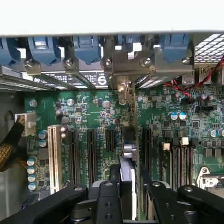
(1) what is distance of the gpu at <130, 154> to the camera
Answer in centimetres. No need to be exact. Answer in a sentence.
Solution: I'd estimate 14 centimeters.
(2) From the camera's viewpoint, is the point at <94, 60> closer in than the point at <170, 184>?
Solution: Yes.
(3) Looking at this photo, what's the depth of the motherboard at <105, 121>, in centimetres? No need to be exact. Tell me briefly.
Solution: 21 centimeters from the camera.
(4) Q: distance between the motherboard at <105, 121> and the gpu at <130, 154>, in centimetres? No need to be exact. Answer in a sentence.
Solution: The distance is about 7 centimeters.
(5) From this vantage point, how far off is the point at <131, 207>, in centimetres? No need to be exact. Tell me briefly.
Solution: About 12 centimeters.
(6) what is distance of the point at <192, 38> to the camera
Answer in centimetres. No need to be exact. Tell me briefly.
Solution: 9 centimeters, roughly.
